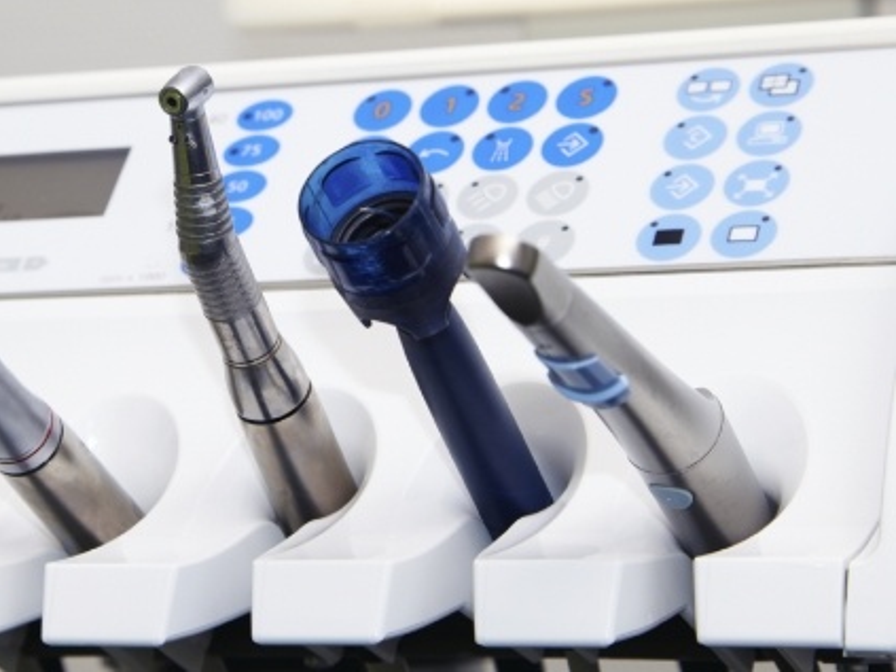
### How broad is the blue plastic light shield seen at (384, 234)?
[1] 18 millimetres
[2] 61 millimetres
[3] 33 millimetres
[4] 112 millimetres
3

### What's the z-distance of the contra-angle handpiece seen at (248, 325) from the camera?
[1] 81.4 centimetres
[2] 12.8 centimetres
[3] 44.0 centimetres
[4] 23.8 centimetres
1

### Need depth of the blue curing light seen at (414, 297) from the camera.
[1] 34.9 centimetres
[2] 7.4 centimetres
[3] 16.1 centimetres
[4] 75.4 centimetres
4

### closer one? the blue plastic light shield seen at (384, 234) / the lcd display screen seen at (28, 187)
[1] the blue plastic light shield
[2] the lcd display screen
1

